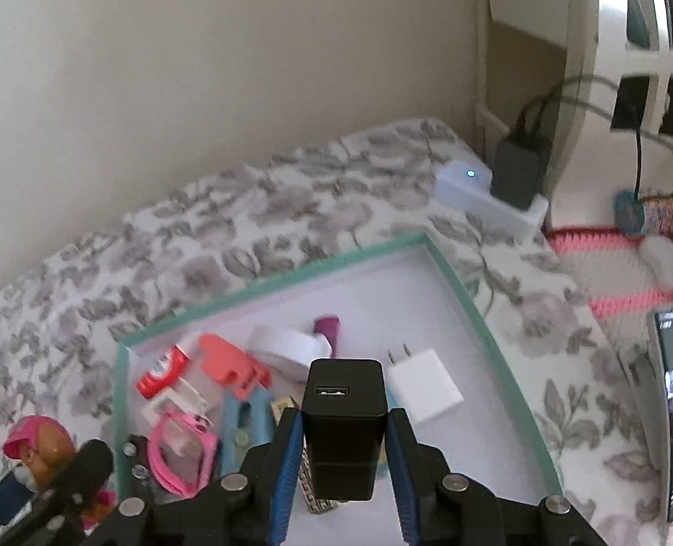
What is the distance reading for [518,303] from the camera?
256mm

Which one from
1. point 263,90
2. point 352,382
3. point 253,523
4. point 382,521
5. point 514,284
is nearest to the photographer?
point 253,523

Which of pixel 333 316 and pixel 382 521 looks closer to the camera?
pixel 382 521

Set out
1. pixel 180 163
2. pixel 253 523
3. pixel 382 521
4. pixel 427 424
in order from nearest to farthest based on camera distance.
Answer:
pixel 253 523 < pixel 382 521 < pixel 427 424 < pixel 180 163

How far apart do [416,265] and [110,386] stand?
1.021ft

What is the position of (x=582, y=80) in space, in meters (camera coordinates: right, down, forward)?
(0.201, -0.173, 0.201)

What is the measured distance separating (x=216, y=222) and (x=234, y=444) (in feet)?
0.87

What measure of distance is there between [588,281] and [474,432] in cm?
19.6

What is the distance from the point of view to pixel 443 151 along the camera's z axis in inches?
16.04

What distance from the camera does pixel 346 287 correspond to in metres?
0.29

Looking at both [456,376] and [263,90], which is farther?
[263,90]

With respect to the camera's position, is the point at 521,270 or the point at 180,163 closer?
the point at 521,270

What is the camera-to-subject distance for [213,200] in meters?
0.42

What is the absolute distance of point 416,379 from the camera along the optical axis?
0.666 feet

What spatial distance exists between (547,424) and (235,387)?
0.22 metres

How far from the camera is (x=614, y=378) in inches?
7.75

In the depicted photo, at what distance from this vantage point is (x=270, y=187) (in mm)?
410

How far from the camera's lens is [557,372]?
0.21 meters

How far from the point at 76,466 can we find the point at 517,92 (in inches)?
22.80

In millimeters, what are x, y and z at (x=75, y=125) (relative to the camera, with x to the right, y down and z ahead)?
(-391, -246, 380)

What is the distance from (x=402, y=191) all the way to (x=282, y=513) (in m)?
0.34

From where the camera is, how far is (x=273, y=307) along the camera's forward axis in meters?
0.29

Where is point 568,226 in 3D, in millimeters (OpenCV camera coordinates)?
(243, -59, 304)
